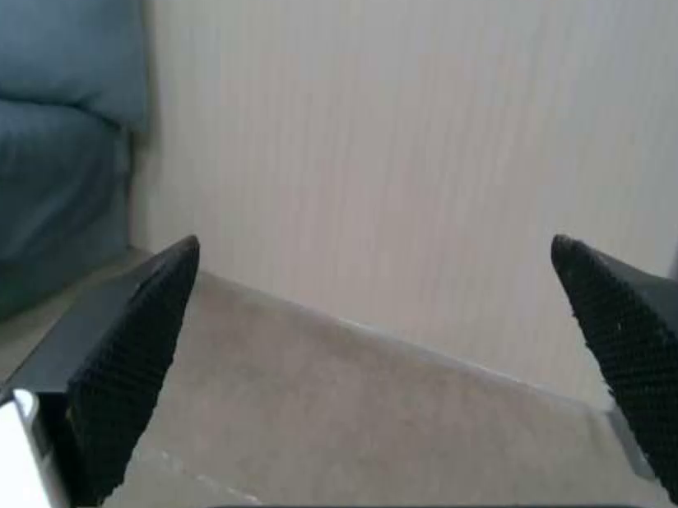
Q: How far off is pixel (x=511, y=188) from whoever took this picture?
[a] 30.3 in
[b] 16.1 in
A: [a]
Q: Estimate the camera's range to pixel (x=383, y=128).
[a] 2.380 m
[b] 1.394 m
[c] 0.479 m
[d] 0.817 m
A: [d]
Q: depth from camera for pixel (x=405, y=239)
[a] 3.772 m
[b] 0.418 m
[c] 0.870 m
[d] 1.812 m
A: [c]
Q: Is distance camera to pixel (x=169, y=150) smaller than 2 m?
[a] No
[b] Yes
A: [b]
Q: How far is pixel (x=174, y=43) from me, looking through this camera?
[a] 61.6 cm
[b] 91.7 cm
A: [b]
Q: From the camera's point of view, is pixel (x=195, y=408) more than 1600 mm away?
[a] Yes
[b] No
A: [b]
